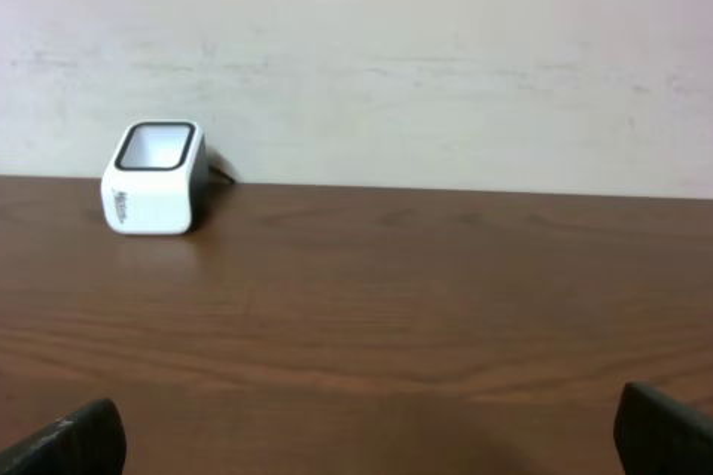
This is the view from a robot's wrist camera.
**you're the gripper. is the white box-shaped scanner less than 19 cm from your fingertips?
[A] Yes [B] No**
[B]

